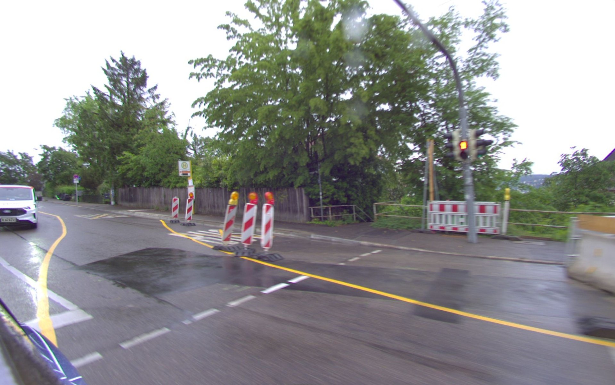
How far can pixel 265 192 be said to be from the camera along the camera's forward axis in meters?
16.3

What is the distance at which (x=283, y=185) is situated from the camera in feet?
49.1

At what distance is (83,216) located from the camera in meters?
20.6

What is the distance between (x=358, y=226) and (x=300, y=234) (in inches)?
126

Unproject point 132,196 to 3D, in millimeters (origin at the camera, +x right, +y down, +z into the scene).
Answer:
(-14987, 438, 28189)

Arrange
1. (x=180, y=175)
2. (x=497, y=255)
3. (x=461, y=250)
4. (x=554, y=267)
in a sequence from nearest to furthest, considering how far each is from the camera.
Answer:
1. (x=554, y=267)
2. (x=497, y=255)
3. (x=461, y=250)
4. (x=180, y=175)

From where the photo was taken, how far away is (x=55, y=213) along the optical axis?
23.1m

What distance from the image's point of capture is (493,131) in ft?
36.6

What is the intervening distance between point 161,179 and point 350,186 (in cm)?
1592

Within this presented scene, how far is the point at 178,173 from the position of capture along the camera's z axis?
22253 millimetres

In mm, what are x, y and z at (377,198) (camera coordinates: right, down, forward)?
(4497, 382, 19187)

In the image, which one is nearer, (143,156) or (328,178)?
(328,178)

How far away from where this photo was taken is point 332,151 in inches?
578

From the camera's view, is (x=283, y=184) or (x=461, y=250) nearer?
(x=461, y=250)

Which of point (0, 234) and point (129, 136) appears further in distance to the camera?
point (129, 136)

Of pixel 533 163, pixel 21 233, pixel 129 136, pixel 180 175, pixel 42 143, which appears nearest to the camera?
pixel 21 233

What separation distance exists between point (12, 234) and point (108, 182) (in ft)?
65.8

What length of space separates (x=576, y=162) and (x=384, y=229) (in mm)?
27983

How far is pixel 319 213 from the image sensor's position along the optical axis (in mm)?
15193

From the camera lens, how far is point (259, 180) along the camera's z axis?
1511cm

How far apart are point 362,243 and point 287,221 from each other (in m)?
5.97

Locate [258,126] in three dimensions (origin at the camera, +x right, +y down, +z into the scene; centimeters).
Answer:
(-202, -287, 1465)

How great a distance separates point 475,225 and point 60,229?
16.4m
